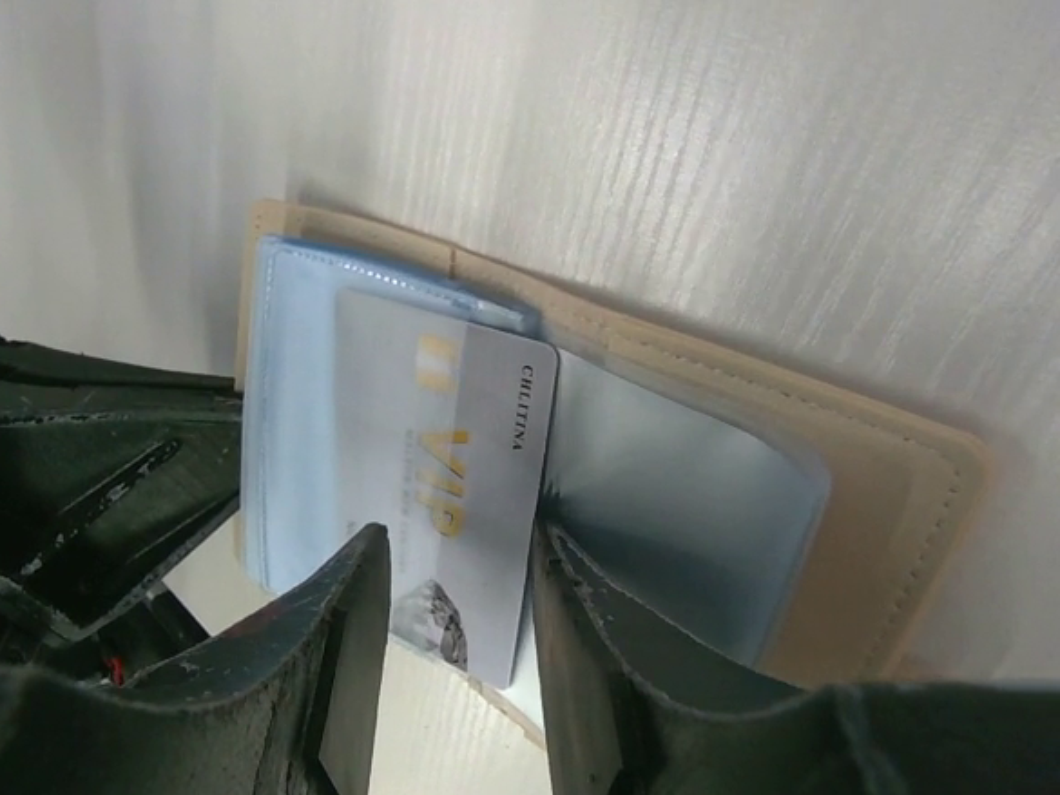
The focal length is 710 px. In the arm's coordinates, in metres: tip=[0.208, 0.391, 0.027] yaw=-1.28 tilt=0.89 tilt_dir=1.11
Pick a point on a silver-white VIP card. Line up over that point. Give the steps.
Silver-white VIP card: at (462, 488)
Going straight down, the gripper lands at: (473, 531)
Offset right in the picture ≈ -0.003 m
Offset up in the picture ≈ 0.009 m
Picture right, in the arm's axes = (cos(yaw), sin(yaw)) = (cos(-1.28), sin(-1.28)) = (0.287, -0.958)
Picture up, in the arm's axes = (-sin(yaw), cos(yaw)) = (0.958, 0.287)
Move = offset right × picture right + offset up × picture up = -0.003 × (0.287, -0.958) + 0.009 × (0.958, 0.287) = (0.008, 0.005) m
Goal = tip + move = (0.208, 0.391) + (0.008, 0.005) = (0.216, 0.396) m
Distance to move = √(0.008² + 0.005²) = 0.009 m
Lined up already (within 0.02 m)? 0.009 < 0.02, so yes
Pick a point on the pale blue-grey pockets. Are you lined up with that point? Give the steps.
Pale blue-grey pockets: at (680, 498)
Going straight down, the gripper lands at: (473, 531)
Offset right in the picture ≈ 0.040 m
Offset up in the picture ≈ 0.016 m
Picture right, in the arm's axes = (cos(yaw), sin(yaw)) = (cos(-1.28), sin(-1.28)) = (0.287, -0.958)
Picture up, in the arm's axes = (-sin(yaw), cos(yaw)) = (0.958, 0.287)
Move = offset right × picture right + offset up × picture up = 0.040 × (0.287, -0.958) + 0.016 × (0.958, 0.287) = (0.027, -0.034) m
Goal = tip + move = (0.208, 0.391) + (0.027, -0.034) = (0.235, 0.357) m
Distance to move = √(0.027² + (-0.034)²) = 0.043 m
Lined up (within 0.02 m)? 0.043 ≥ 0.02, so no
